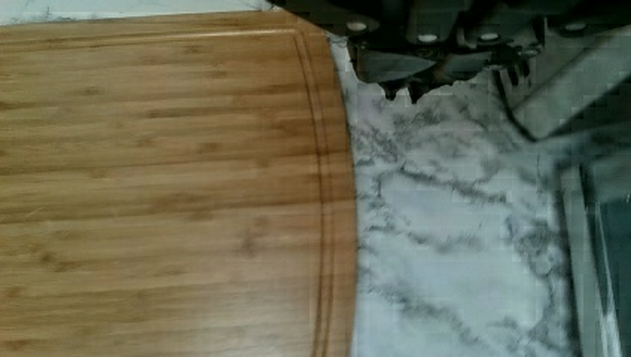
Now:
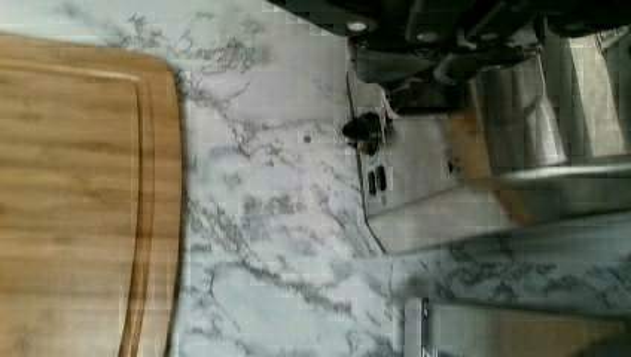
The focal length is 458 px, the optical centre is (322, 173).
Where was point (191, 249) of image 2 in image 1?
[357, 163]
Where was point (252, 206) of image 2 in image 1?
[400, 122]
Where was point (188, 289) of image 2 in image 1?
[361, 195]
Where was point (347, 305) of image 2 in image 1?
[502, 196]
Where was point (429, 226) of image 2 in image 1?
[580, 88]
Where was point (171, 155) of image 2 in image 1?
[331, 85]
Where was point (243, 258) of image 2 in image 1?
[401, 166]
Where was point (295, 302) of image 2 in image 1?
[453, 198]
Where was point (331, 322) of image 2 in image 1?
[488, 211]
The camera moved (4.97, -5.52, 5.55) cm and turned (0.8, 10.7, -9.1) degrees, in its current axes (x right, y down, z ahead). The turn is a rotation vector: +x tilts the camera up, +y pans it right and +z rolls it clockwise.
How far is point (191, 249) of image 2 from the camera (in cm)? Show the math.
In image 1: (357, 163)
Lens distortion: small
Without the rotation = (357, 163) rotated by (-0.8, -10.7, 9.1) degrees = (272, 168)
Parallax in x = 272 − 191 = 81 px
Pixels from centre = 272 − 322 = -50 px
Depth = (focal length × move right − pixels from centre × move ahead) ÷ parallax = (458 × 4.97 − (-50) × 5.55) ÷ 81 = (2276.26 − (-277.5)) ÷ 81 = 2553.76 ÷ 81 = 31.5 cm
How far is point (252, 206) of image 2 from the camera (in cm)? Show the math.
In image 1: (400, 122)
Lens distortion: small
Without the rotation = (400, 122) rotated by (-0.8, -10.7, 9.1) degrees = (320, 135)
Parallax in y = 135 − 206 = -71 px
Pixels from centre = 135 − 173 = -38 px
Depth = (focal length × move down − pixels from centre × move ahead) ÷ parallax = (458 × (-5.52) − (-38) × 5.55) ÷ (-71) = (-2528.16 − (-210.9)) ÷ (-71) = -2317.26 ÷ (-71) = 32.6 cm
